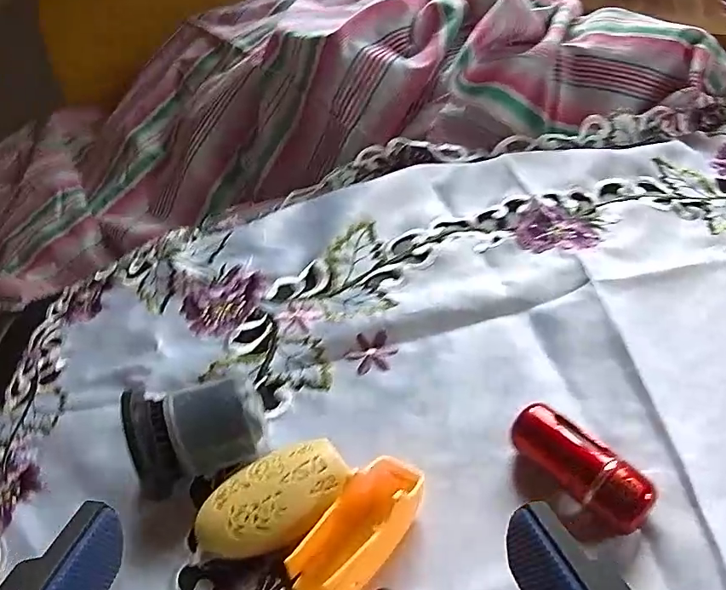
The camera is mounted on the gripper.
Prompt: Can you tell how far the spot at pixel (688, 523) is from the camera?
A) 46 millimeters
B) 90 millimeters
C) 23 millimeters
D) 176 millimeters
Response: D

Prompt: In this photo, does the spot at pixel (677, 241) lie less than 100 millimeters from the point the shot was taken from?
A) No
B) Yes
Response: A

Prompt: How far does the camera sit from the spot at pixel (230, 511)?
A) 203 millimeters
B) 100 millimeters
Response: A

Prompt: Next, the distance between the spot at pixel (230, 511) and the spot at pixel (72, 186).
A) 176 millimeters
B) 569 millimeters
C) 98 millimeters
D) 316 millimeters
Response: B

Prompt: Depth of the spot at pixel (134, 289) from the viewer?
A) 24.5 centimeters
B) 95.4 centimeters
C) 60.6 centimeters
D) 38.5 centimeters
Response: D

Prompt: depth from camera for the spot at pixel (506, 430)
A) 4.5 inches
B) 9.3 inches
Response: B

